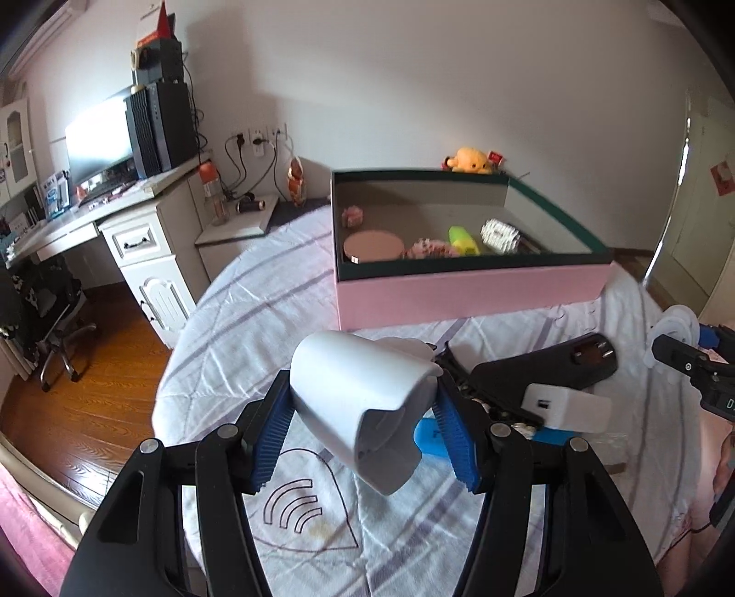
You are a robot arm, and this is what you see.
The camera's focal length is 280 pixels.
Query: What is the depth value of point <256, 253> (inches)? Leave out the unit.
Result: 11.9
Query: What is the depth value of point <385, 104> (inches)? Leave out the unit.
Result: 40.6
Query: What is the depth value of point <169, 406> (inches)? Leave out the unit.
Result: 6.2
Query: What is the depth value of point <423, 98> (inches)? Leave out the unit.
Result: 40.1
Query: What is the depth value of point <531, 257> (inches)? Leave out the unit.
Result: 7.5
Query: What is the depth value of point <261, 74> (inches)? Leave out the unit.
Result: 34.0
